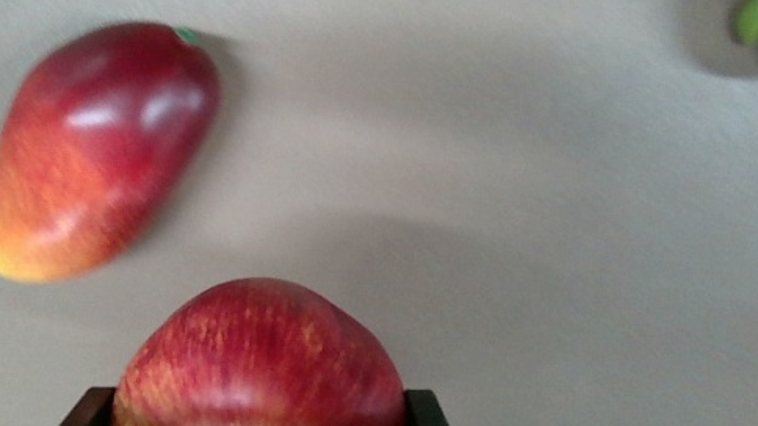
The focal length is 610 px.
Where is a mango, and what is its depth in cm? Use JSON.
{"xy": [88, 149], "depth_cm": 20.8}
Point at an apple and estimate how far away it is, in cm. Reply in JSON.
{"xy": [259, 422], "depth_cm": 12.7}
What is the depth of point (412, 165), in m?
0.257
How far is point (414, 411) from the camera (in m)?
0.142
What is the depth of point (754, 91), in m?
0.242
